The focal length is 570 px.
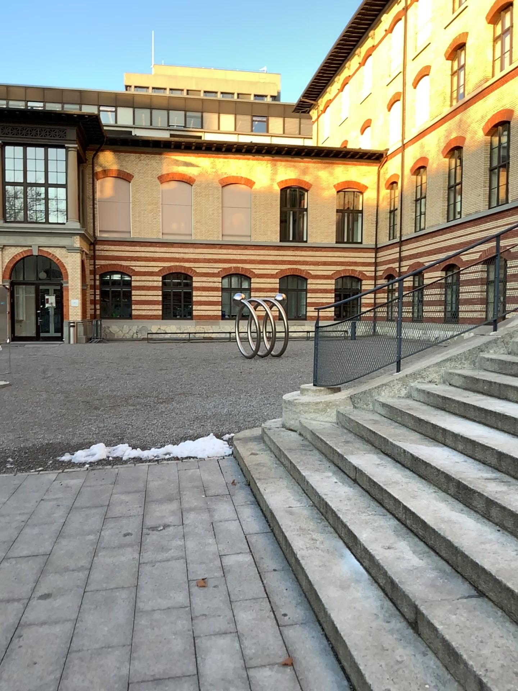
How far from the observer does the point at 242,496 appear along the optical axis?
4.69 metres

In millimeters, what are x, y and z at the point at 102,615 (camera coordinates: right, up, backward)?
(-829, -1479, -3053)

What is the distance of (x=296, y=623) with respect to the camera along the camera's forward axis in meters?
2.91

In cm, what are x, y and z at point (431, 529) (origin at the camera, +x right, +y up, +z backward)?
(95, -104, -313)

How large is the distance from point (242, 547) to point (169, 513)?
81 cm

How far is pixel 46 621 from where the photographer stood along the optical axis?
3.00 m

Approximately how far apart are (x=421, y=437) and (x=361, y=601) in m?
1.90

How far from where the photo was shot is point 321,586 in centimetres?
304

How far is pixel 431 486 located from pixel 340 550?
2.41 ft

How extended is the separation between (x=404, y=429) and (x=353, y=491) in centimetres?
102

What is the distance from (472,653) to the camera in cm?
219

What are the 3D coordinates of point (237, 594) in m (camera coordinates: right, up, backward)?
(-0.12, -1.44, -3.22)

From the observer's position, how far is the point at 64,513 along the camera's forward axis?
4.33 m

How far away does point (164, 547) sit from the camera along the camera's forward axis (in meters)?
3.88

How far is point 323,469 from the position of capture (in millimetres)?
4582

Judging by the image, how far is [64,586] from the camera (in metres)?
3.36
